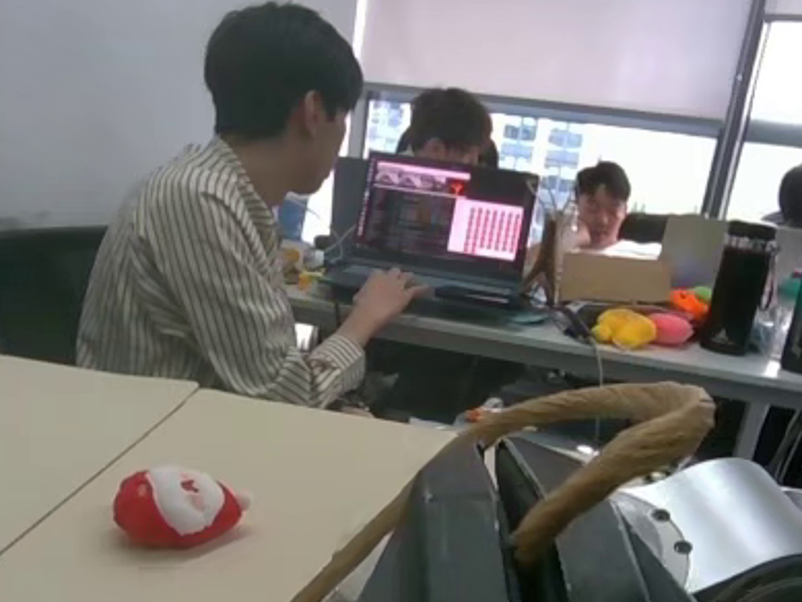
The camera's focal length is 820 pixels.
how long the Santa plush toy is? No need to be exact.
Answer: Roughly 3 inches.
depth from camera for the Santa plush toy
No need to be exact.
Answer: Roughly 20 inches.
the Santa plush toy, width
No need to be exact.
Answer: Roughly 2 inches.
